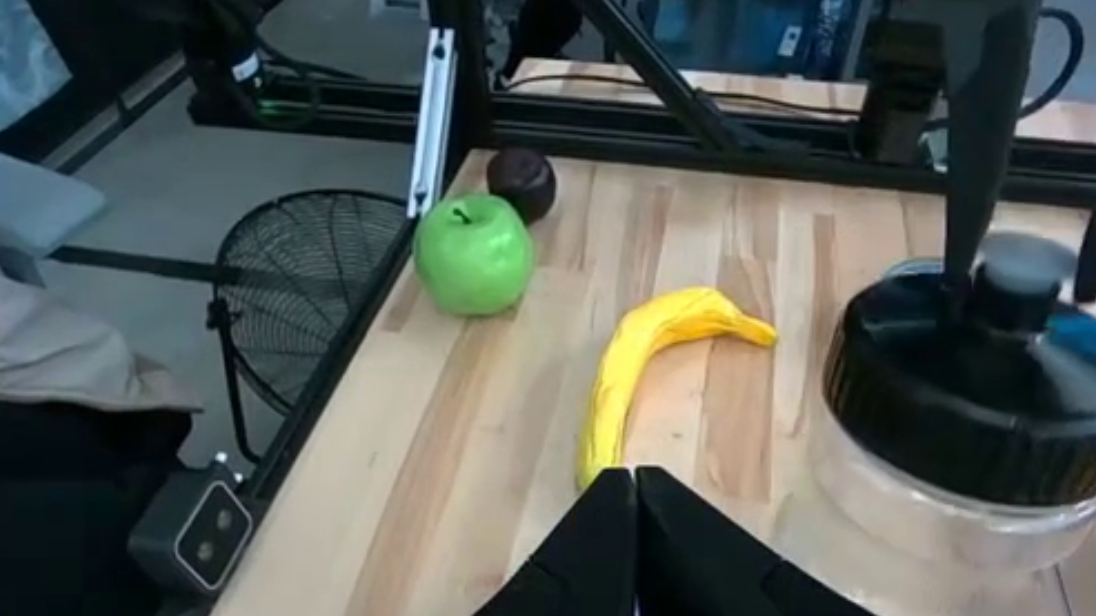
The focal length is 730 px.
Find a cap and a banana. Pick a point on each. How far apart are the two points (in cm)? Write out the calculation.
Cap: pixel (988, 388), depth ≈ 14.5 cm
Banana: pixel (685, 314), depth ≈ 46.4 cm
Difference across the image ≈ 4.7 cm
Depth difference = 46.4 − 14.5 = 31.9 cm
Straight-line distance = √(difference across the image² + depth difference²) = √(4.7² + 31.9²) = 32.2 cm
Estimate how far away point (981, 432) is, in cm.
14.3
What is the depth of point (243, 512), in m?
0.376
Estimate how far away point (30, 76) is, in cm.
213.5
